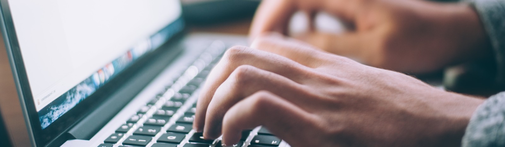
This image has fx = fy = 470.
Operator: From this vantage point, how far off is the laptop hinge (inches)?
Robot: 17.1in
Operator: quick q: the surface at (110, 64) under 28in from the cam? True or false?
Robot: True
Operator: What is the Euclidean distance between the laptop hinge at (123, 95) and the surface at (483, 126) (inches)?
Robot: 11.7in
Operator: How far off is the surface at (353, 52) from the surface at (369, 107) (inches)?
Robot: 8.4in
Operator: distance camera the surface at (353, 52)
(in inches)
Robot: 21.0in
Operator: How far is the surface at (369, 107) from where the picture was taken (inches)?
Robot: 12.9in
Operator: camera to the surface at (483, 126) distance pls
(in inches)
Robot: 12.0in
